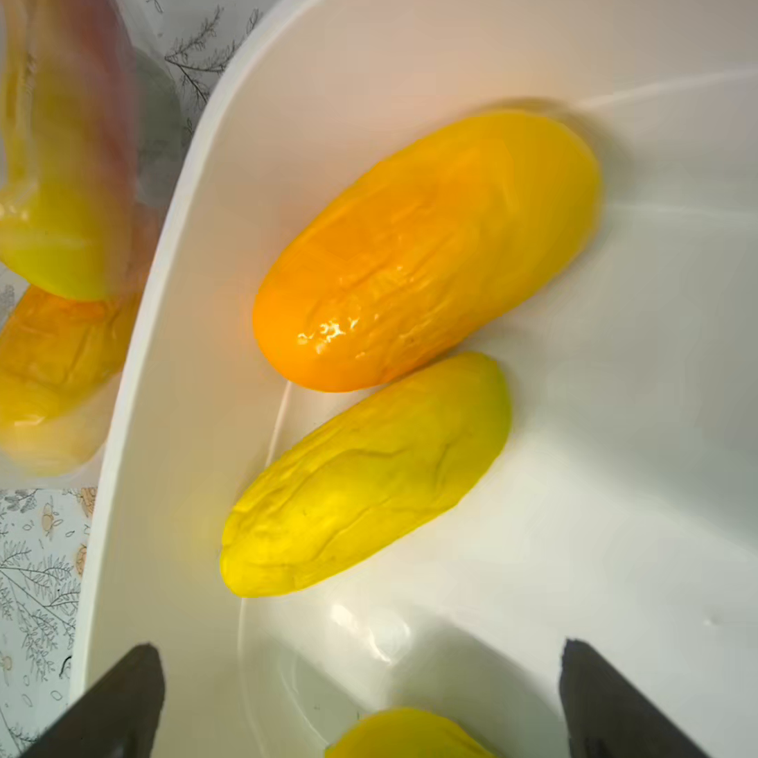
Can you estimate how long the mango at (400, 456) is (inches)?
4.7
